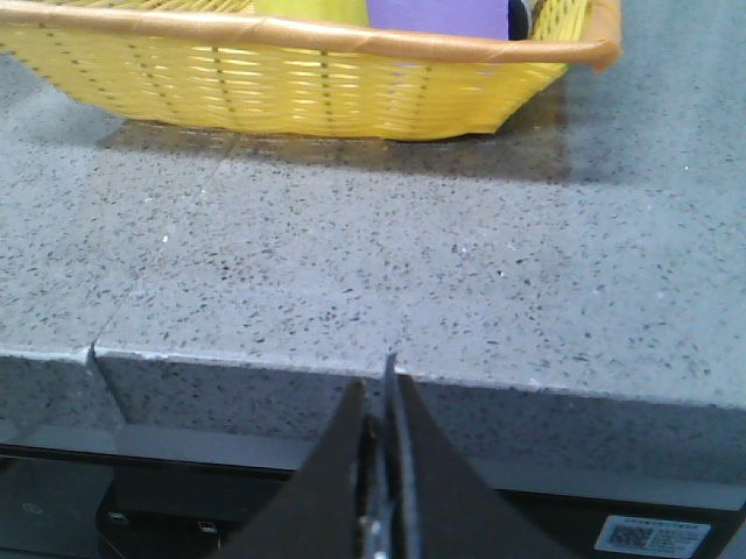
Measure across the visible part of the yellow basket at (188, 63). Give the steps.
Real span ≈ 24.1 cm
Edges: (34, 69), (564, 69)
Apparent span = 564 − 34 = 530 px
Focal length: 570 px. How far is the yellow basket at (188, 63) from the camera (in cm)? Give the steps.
Depth = focal length × real span ÷ apparent span = 570 × 24.1 ÷ 530 = 25.9 cm
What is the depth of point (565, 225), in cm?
22.5
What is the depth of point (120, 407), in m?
0.20
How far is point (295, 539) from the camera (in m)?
0.07
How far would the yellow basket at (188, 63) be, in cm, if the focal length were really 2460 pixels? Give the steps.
Depth = focal length × real span ÷ apparent span = 2460 × 24.1 ÷ 530 = 111.9 cm
